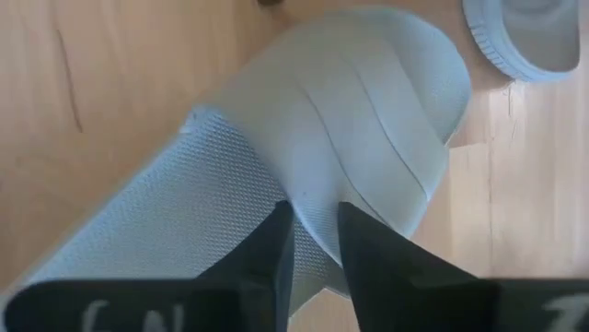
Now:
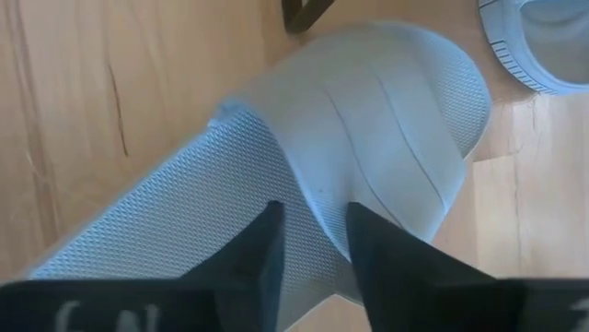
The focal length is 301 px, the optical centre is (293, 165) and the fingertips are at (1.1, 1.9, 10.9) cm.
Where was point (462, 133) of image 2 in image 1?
[441, 123]
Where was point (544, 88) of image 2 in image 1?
[520, 75]
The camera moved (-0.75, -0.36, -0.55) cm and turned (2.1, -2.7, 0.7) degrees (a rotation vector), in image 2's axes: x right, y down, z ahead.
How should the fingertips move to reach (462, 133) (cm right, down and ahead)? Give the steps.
In image 1: (441, 123)
Lens distortion: small
With the camera's turn undone = (441, 123) rotated by (-2.1, 2.7, -0.7) degrees = (458, 131)
Parallax in x = 458 - 462 = -4 px, too small to triangulate
Estimated depth ≈ 14.6 cm
Right of the camera = (x - centre x) × depth / focal length = (462 - 293) × 14.6 / 301 = 8.2 cm
Down from the camera = (y - centre y) × depth / focal length = (133 - 165) × 14.6 / 301 = -1.6 cm
From the fingertips = (right, down, depth) - fingertips = (8.2, -1.6, 14.6) - (1.1, 1.9, 10.9) = (7.1, -3.5, 3.7) cm
Between the fingers? no
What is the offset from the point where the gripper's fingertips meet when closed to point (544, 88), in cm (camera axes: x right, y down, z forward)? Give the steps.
In image 1: (520, 75)
Lens distortion: small
With the camera's turn undone = (520, 75) rotated by (-2.1, 2.7, -0.7) degrees = (539, 81)
Parallax in y = 81 - 88 = -7 px, too small to triangulate
Estimated depth ≈ 20.5 cm
Right of the camera ≈ 17.3 cm
Down from the camera ≈ -5.3 cm
From the fingertips = (right, down, depth) - fingertips = (17.3, -5.3, 20.5) - (1.1, 1.9, 10.9) = (16.2, -7.2, 9.6) cm
Between the fingers? no
